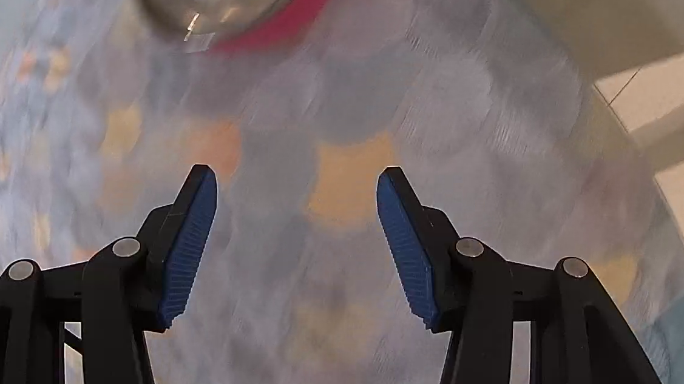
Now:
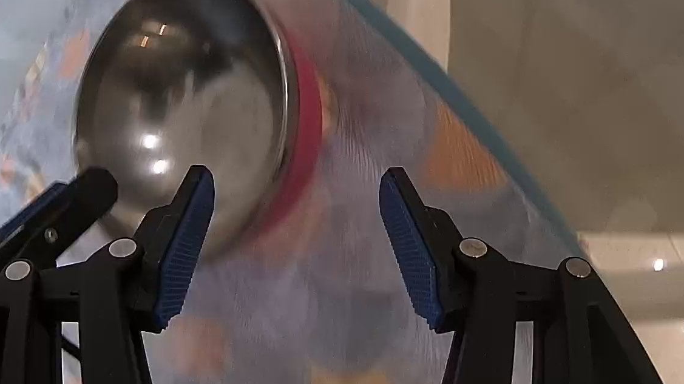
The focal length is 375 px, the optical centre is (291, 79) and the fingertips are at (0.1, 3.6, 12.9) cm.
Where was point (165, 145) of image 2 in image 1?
out of view
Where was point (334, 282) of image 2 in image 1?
[343, 56]
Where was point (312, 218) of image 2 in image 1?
[326, 6]
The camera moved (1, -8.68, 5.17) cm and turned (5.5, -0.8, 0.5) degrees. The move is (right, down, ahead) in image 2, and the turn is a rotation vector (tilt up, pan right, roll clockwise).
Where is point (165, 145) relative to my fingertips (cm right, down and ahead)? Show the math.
Same point in image 1: out of view, so can't triangulate
Estimated depth ~ 17.0 cm
Right of the camera ~ -6.0 cm
Down from the camera ~ 3.2 cm
Offset = (right, down, depth) - fingertips = (-6.0, 3.2, 17.0) - (0.1, 3.6, 12.9) = (-6.1, -0.4, 4.1) cm
Between the fingers? no
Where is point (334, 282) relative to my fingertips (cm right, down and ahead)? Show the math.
Same point in image 1: (343, 56)
Lens distortion: too large to triangulate
Estimated depth ~ 15.1 cm
Right of the camera ~ 1.9 cm
Down from the camera ~ 9.2 cm
Offset = (right, down, depth) - fingertips = (1.9, 9.2, 15.1) - (0.1, 3.6, 12.9) = (1.8, 5.6, 2.2) cm
Between the fingers? no
